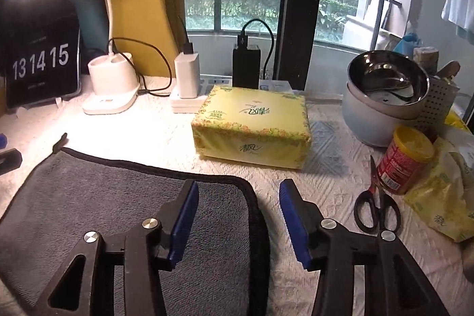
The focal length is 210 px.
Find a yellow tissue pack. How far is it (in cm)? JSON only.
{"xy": [251, 124], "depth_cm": 20.5}
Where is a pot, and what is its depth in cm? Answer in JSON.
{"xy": [383, 90], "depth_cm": 22.6}
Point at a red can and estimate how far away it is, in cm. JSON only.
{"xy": [404, 158], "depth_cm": 16.6}
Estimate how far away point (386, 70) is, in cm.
23.3
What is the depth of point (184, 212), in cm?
8.8
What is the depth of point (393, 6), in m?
1.384
